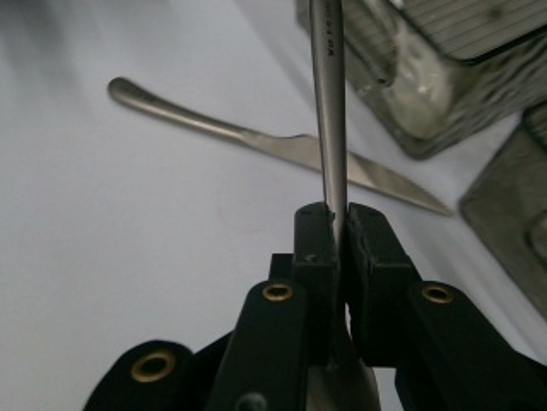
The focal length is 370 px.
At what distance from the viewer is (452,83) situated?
15.7 centimetres

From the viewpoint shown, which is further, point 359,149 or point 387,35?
point 359,149

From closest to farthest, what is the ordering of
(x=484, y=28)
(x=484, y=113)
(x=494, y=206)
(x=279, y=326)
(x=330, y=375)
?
(x=279, y=326) → (x=330, y=375) → (x=494, y=206) → (x=484, y=113) → (x=484, y=28)

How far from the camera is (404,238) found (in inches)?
7.67

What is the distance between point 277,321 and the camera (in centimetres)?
6.2

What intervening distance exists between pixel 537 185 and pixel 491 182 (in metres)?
0.025

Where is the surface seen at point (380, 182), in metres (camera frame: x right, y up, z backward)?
(0.061, 0.013, -0.207)

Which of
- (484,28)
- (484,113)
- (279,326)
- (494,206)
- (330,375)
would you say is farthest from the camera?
(484,28)

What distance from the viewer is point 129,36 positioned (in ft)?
0.934

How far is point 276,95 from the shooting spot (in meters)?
0.246

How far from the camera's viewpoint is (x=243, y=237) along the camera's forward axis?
20.5 cm

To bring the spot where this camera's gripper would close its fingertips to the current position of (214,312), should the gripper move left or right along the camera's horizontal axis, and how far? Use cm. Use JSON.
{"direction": "left", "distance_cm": 4.6}

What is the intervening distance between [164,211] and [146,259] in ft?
0.095

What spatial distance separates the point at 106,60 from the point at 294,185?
6.79 inches

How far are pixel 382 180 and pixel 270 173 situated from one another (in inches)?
2.54

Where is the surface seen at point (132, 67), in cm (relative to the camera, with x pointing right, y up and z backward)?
(-10.0, 9.8, -27.0)

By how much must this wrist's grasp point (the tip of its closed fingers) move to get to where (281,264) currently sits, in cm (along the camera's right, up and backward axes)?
(-1.5, -0.7, 2.5)

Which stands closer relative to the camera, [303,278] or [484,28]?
[303,278]

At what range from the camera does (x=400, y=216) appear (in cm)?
20.0

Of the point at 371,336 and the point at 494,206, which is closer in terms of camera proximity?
the point at 371,336

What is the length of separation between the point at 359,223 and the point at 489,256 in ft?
0.438

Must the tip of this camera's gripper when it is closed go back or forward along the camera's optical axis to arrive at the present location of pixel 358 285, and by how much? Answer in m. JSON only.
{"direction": "back", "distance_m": 0.029}

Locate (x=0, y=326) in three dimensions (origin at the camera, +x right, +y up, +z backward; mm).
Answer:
(-139, -62, -199)

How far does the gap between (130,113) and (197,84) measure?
0.157 ft

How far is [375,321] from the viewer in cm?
7.5

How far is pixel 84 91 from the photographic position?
265 millimetres

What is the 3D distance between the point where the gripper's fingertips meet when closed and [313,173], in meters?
0.109
